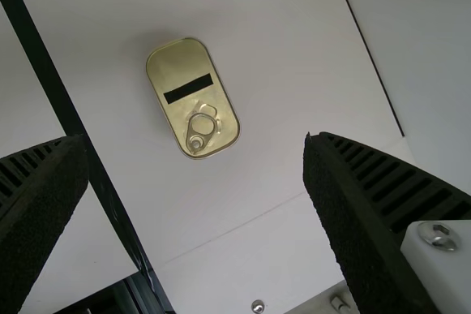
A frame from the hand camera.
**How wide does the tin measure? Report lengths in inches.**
2.2 inches

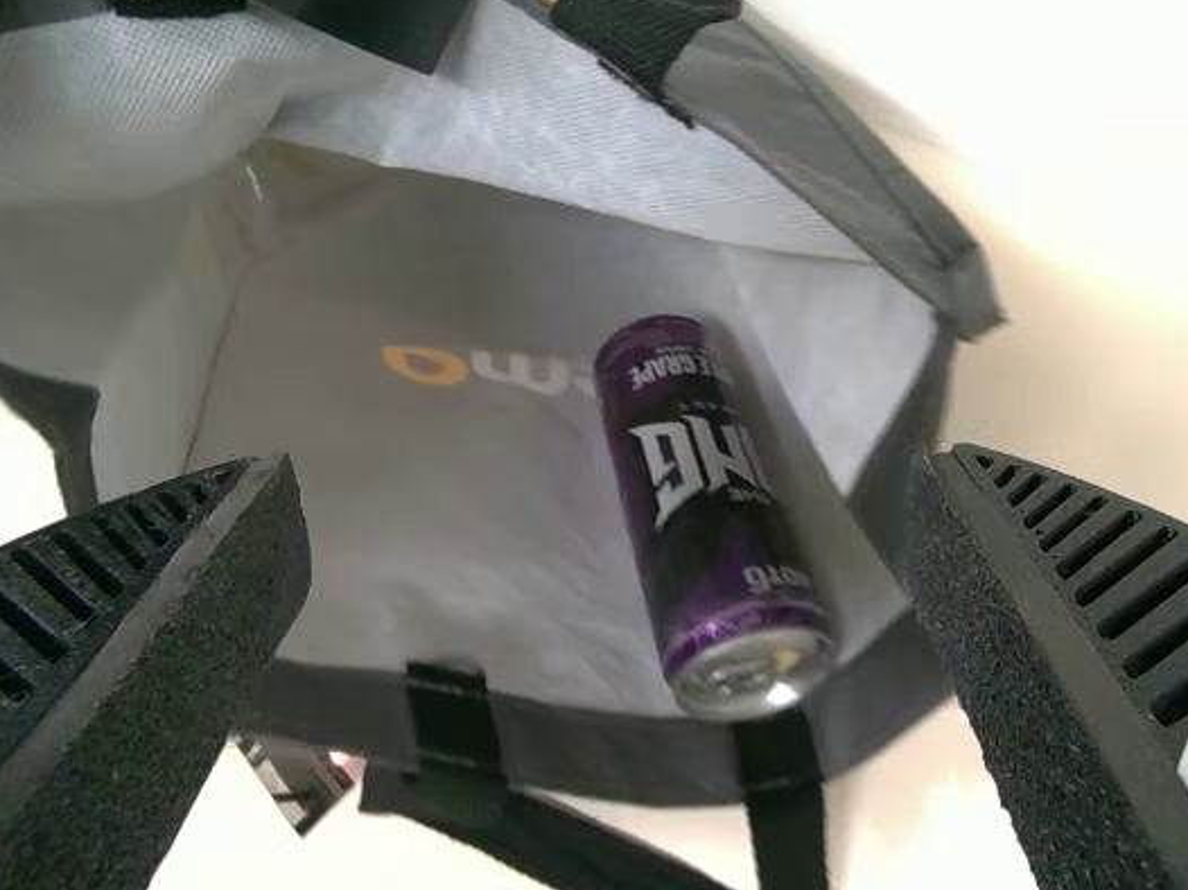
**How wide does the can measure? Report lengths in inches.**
2.0 inches

